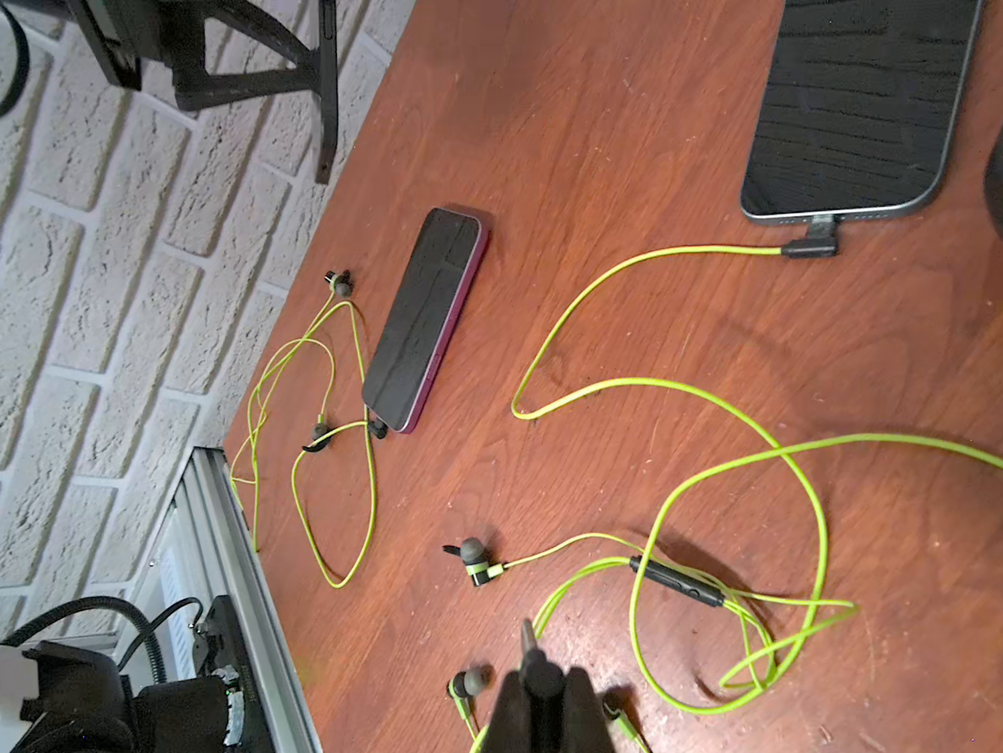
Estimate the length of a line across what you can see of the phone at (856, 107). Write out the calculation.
True size ≈ 7.3 cm
Edges: (766, 87), (952, 130)
Size in pixels = √((952 - 766)² + (130 - 87)²) = 191 px
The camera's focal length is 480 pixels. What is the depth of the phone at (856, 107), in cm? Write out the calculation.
Distance = focal length × true size / size in pixels = 480 × 7.3 / 191 = 18.3 cm
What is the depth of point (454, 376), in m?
0.312
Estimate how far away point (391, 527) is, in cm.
32.3
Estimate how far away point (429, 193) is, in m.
0.368
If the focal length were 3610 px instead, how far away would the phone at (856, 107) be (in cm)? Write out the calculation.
Distance = focal length × true size / size in pixels = 3610 × 7.3 / 191 = 138.0 cm
